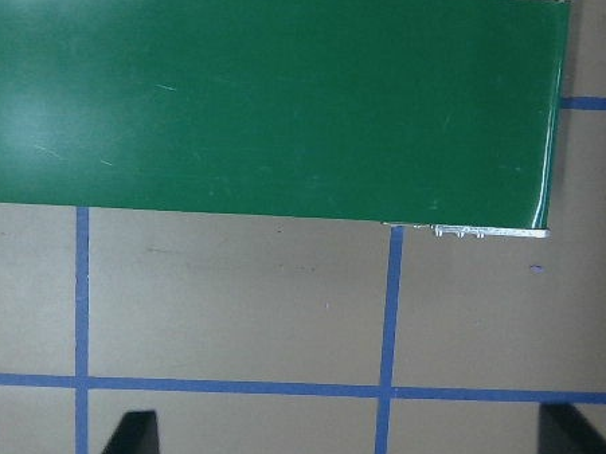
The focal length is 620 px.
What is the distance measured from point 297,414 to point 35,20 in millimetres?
353

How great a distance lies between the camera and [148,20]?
1.252 ft

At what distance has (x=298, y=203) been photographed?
1.336 ft

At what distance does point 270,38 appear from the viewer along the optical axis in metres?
0.385

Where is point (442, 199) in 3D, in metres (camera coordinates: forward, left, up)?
(0.411, -0.092, 0.018)

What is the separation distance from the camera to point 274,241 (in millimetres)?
486

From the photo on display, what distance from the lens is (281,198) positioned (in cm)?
40.6

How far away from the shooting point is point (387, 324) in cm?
50.4

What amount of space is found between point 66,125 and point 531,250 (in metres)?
0.357

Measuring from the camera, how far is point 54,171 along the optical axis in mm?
398

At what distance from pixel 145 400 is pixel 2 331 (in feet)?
0.413

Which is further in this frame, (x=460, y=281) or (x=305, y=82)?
(x=460, y=281)

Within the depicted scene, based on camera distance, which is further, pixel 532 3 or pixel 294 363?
pixel 294 363

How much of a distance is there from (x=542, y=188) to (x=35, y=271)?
1.242ft

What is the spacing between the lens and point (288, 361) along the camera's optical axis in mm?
508

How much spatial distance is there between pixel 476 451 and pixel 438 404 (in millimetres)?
54

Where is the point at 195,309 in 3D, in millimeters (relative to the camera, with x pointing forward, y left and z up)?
(496, 85, -65)

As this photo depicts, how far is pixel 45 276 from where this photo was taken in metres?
0.486

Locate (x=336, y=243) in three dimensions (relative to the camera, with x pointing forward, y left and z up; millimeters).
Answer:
(488, -26, -13)

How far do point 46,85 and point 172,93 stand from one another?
80 mm
